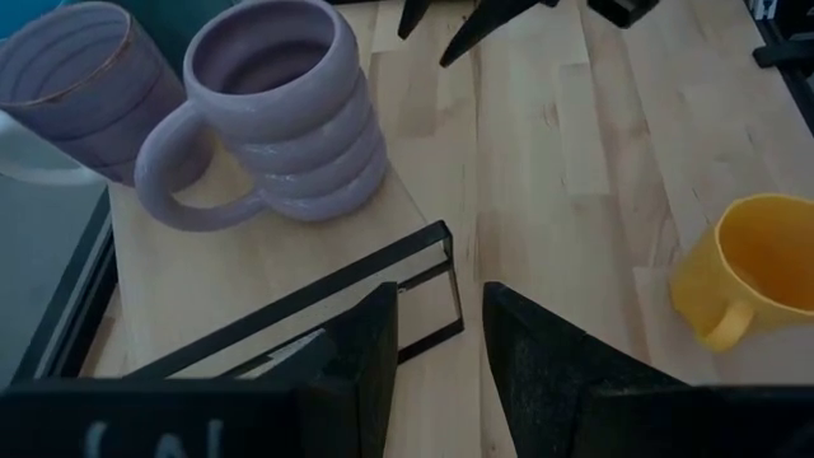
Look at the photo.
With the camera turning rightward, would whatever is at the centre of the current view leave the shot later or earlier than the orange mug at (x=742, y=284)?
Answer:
earlier
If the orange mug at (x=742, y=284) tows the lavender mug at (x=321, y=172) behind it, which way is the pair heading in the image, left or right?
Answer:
right
